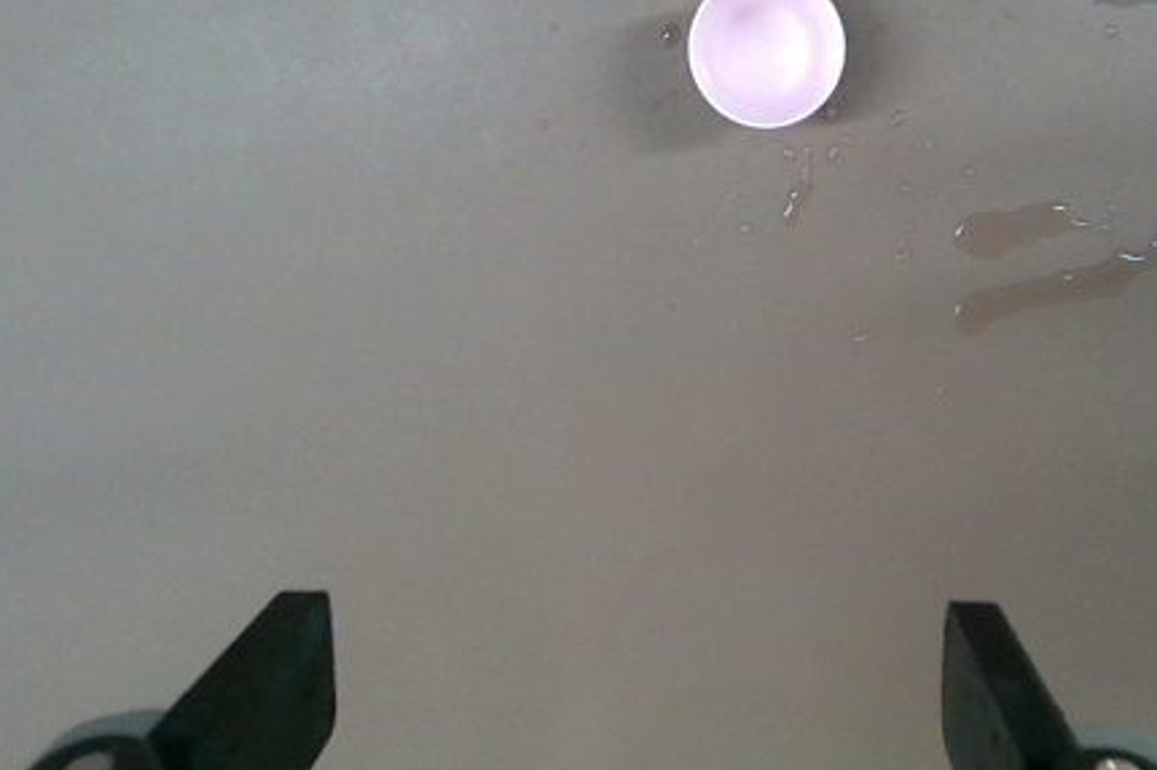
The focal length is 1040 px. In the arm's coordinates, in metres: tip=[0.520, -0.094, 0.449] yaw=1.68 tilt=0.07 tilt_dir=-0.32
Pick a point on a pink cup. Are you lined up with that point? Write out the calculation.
Pink cup: at (766, 41)
Where the gripper would land: (710, 258)
Error right in the image: about 0.032 m
Error up in the image: about 0.120 m
Image right, in the arm's axes = (cos(yaw), sin(yaw)) = (cos(1.68), sin(1.68)) = (-0.109, 0.994)
Image up, in the arm's axes = (-sin(yaw), cos(yaw)) = (-0.994, -0.109)
Move = error right * image right + error up * image up = 0.032 * (-0.109, 0.994) + 0.120 * (-0.994, -0.109) = (-0.123, 0.019) m
New position = tip + move = (0.520, -0.094) + (-0.123, 0.019) = (0.397, -0.075) m
Distance to move = sqrt((-0.123)^2 + 0.019^2) = 0.124 m
Lined up (within 0.02 m)? 0.124 >= 0.02, so no
